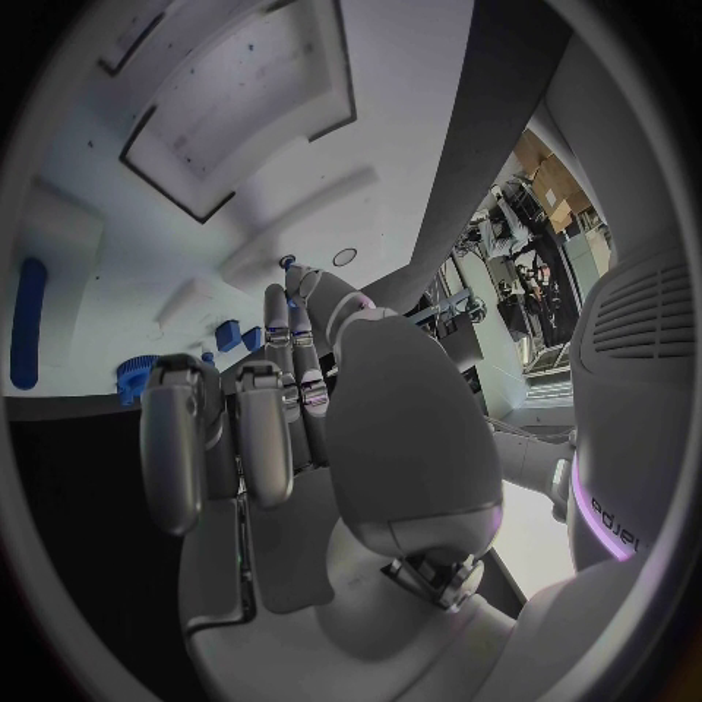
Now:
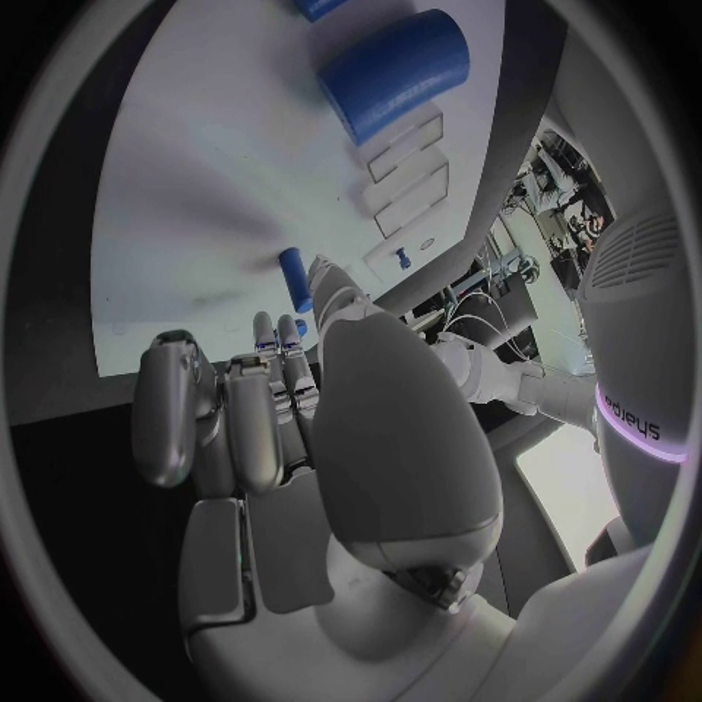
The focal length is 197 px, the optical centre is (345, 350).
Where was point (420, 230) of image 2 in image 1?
[322, 226]
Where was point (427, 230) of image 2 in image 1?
[341, 230]
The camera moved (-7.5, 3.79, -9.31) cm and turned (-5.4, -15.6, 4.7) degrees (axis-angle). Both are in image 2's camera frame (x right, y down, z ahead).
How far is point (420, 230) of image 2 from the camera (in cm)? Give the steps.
Same point in image 1: (322, 226)
Lens distortion: too large to triangulate
Depth by eye ≈ 20.0 cm
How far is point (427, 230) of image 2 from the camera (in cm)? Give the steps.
Same point in image 1: (341, 230)
Lens distortion: too large to triangulate
Depth by eye ≈ 21.0 cm
